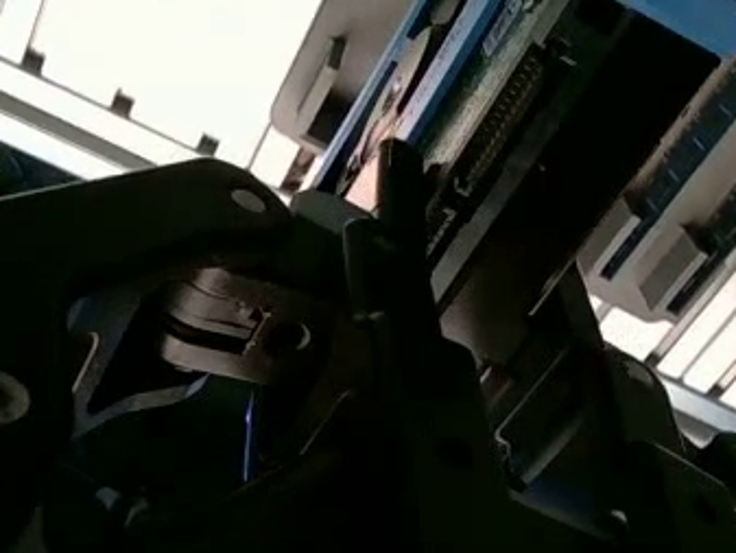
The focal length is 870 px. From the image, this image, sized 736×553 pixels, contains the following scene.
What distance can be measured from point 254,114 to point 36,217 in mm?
289

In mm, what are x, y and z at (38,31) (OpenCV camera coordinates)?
(-136, -101, 360)

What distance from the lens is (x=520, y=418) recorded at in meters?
0.131

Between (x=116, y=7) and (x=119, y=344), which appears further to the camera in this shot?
(x=116, y=7)

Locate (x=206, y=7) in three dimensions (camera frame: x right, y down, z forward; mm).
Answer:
(-65, -109, 353)

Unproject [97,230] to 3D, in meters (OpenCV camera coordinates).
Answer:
(-0.030, -0.005, 0.096)

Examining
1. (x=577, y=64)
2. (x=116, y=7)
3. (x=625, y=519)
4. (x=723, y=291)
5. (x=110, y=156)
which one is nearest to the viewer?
(x=625, y=519)

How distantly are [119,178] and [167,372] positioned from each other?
25 mm

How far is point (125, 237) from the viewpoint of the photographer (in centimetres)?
9.7

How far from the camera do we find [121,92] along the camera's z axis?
1.226ft

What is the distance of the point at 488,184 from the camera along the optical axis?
13.0 centimetres

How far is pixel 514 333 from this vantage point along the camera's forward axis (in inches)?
5.29

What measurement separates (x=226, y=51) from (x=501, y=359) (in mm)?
262

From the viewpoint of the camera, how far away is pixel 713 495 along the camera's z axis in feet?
0.313

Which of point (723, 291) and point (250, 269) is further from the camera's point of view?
point (723, 291)

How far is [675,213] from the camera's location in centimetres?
38.2

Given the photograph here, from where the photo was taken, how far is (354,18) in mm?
349

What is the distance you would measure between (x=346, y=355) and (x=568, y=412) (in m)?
0.040

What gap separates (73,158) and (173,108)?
52 mm

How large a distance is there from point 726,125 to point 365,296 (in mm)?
278

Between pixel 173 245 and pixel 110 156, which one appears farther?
pixel 110 156

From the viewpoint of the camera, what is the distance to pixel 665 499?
91 mm

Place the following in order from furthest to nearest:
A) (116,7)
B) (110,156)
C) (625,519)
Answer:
(110,156) > (116,7) > (625,519)
